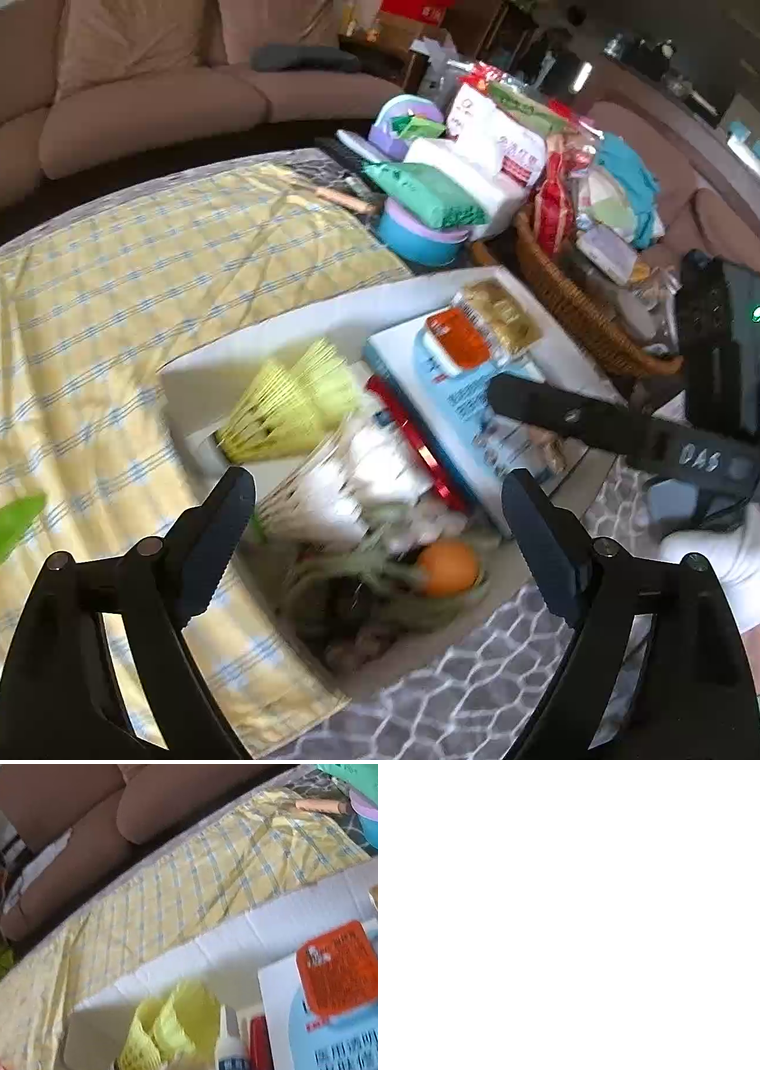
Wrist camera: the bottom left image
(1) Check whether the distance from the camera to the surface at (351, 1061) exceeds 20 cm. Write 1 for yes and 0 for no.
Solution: 0
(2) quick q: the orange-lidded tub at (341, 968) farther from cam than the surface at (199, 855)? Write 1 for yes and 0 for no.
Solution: 0
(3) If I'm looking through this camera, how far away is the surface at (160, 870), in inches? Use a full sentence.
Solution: The surface at (160, 870) appears at a camera distance of 20.0 in.
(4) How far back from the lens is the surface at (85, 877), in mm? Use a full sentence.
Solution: Relative to the camera, the surface at (85, 877) sits at a depth of 1049 mm.
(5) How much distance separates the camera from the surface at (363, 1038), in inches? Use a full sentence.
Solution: The surface at (363, 1038) has a depth from the camera of 5.8 in.
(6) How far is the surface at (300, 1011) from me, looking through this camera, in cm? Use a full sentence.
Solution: In camera coordinates, the surface at (300, 1011) has a depth of 18.0 cm.
